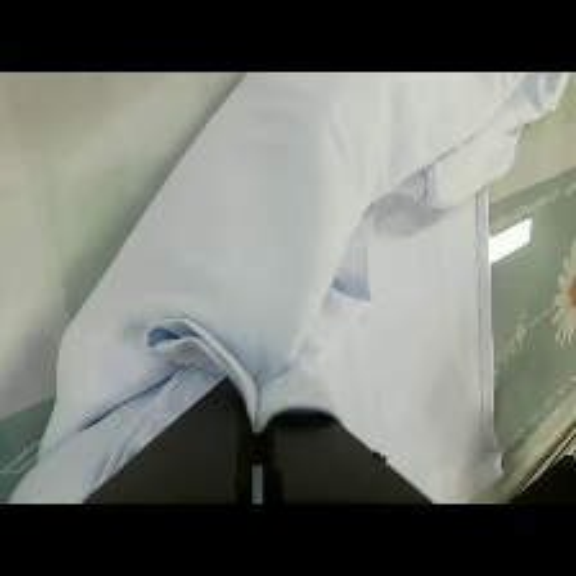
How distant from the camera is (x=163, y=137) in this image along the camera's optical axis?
0.811 feet

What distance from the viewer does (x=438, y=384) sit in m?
0.461

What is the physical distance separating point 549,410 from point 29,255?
1.920 feet

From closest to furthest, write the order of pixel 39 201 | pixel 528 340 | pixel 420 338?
1. pixel 39 201
2. pixel 420 338
3. pixel 528 340

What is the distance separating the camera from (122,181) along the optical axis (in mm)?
238

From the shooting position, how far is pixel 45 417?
23.3 centimetres

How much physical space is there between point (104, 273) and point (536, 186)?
40.8 centimetres

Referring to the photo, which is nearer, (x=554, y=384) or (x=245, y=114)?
(x=245, y=114)

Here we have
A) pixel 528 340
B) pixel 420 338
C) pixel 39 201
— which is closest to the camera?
pixel 39 201

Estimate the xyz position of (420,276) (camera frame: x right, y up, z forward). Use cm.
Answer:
(10.2, 1.5, 41.2)

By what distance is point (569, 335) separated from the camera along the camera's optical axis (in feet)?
2.126

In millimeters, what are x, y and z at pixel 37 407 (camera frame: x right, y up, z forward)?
(-86, -41, 230)

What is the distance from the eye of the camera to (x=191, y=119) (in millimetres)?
255

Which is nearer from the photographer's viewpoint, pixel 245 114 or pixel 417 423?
pixel 245 114

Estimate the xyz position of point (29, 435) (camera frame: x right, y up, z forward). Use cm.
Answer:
(-8.9, -5.1, 23.0)

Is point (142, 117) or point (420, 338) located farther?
point (420, 338)

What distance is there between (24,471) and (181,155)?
13.8cm

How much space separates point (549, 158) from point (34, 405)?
0.466 m

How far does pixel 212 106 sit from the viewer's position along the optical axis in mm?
261

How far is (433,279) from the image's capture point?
16.70 inches

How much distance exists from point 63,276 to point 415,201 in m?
0.236

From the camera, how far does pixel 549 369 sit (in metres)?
0.622

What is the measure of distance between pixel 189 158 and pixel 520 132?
0.326 m
